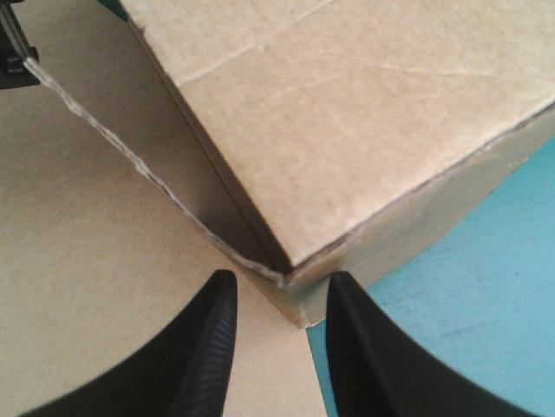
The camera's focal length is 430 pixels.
By how much does the camera's distance to the point at (x=515, y=171) exceed its distance to the point at (x=203, y=371)?
Answer: Just about 20.7 cm.
For this image, determine the depth of the point at (x=441, y=98).
Answer: Somewhere near 9.8 cm.
By what amount is the point at (x=207, y=213) deeper than the point at (x=299, y=133)?
Answer: by 18.7 cm
Give me the depth of the point at (x=482, y=241).
Answer: Close to 26.7 cm.
Find the real distance, not the image one, between the point at (x=203, y=371) and the point at (x=294, y=367).
Answer: Straight line: 18.9 cm.
How far from the camera would you say the point at (x=294, y=367) is?
Answer: Looks like 24.9 cm.
